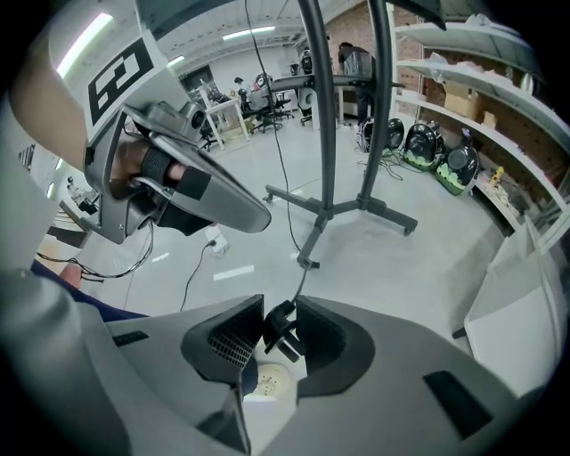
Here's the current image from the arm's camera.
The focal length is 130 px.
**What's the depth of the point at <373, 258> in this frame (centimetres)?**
Maybe 54.2 centimetres.

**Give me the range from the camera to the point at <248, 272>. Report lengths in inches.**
The camera is 24.7 inches from the point at <248, 272>.

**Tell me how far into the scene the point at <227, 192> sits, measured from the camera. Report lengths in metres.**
Roughly 0.084 metres from the viewpoint.

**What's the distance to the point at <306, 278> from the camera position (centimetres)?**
The depth is 55.7 centimetres.

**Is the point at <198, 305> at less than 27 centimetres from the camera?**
no

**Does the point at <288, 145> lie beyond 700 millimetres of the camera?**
yes

